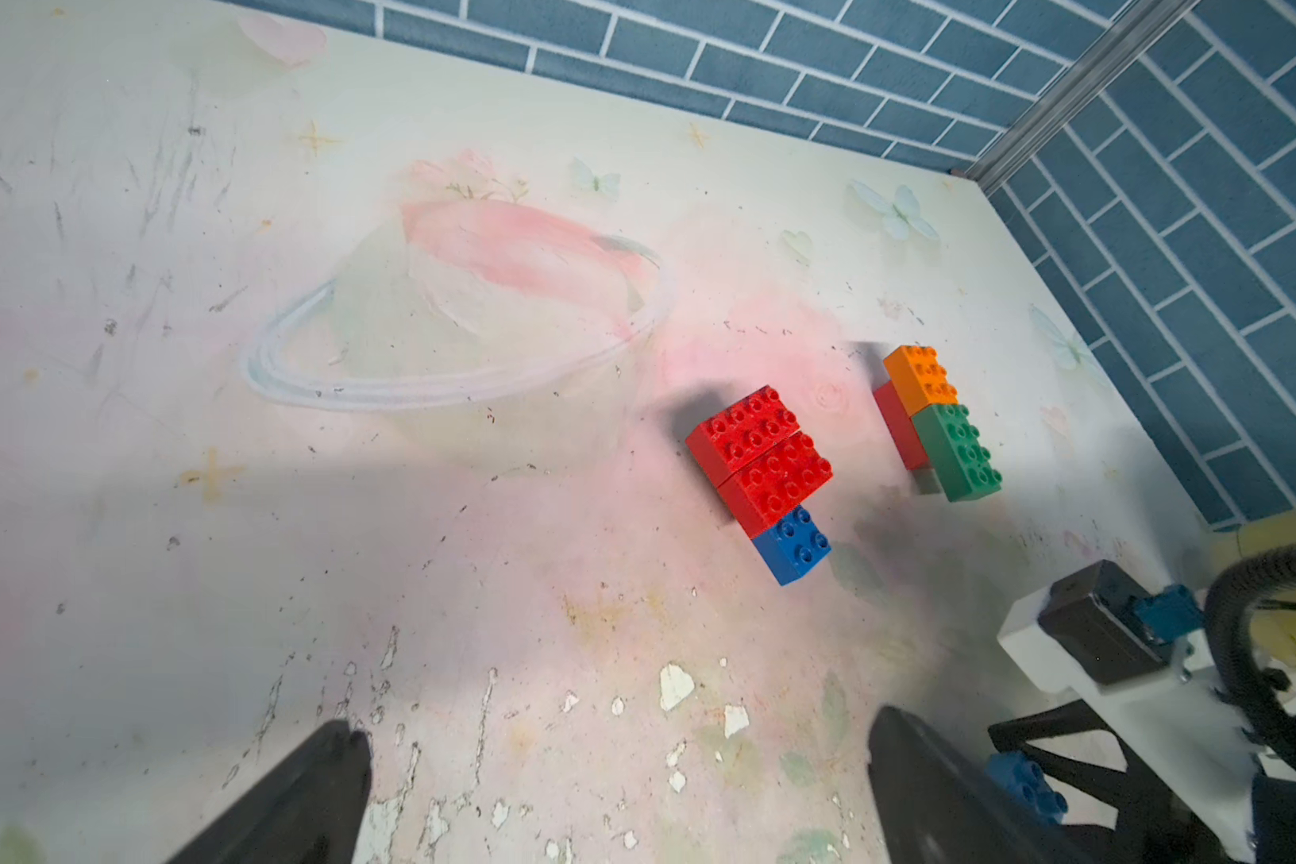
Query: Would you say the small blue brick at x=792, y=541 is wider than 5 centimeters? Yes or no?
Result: no
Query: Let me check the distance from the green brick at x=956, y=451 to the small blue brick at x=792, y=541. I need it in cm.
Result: I get 15.6 centimeters.
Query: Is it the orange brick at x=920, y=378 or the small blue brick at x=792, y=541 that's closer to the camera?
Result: I'd say the small blue brick.
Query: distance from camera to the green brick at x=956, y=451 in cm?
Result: That's 36.1 centimeters.
